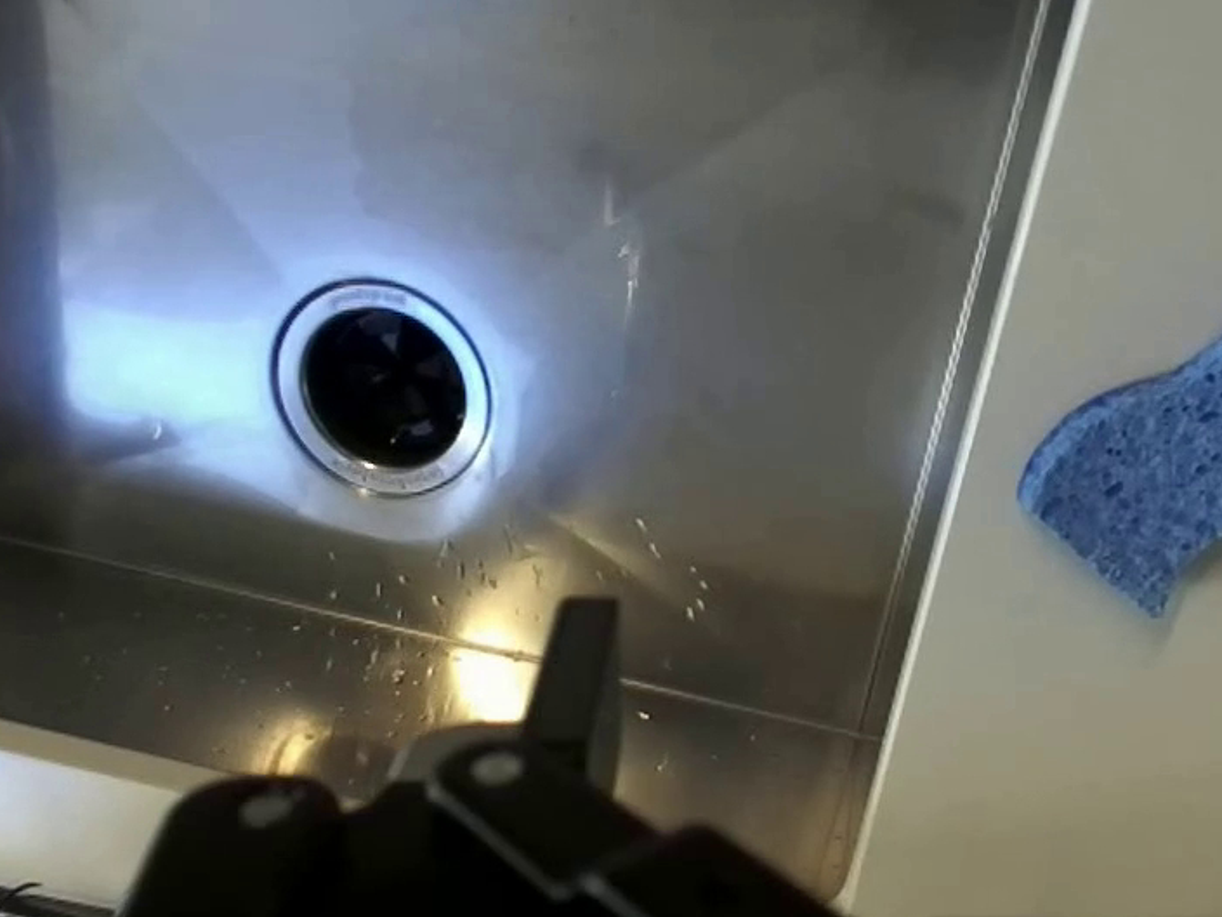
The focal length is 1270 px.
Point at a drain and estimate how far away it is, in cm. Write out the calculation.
Pixel: (374, 369)
Edges: (292, 316), (471, 459)
Apparent span = √((471 - 292)² + (459 - 316)²) = 229 px
Real span ≈ 11.6 cm
Distance from the camera = focal length × real span / apparent span = 1270 × 11.6 / 229 = 64.3 cm
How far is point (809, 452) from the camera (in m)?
0.636
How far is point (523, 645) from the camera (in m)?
0.706
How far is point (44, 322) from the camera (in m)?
0.675
